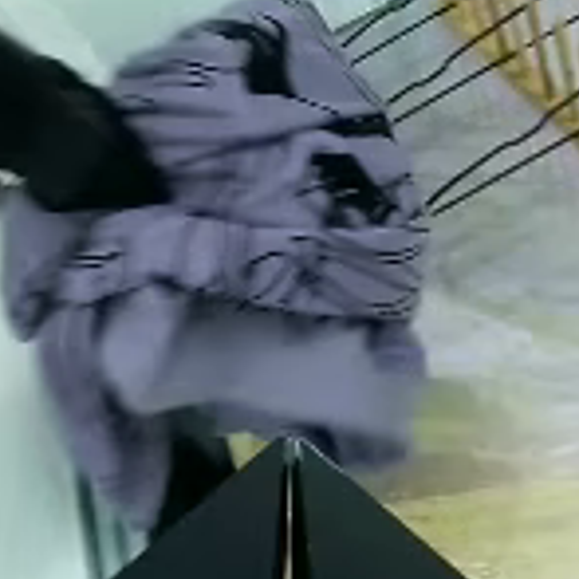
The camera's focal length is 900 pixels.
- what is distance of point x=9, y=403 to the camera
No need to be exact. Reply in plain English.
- About 77 centimetres.
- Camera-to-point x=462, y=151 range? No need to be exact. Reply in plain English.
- I'd estimate 76 centimetres.
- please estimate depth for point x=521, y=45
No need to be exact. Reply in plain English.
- About 84 centimetres.
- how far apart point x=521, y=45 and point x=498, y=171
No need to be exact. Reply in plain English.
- 17 centimetres
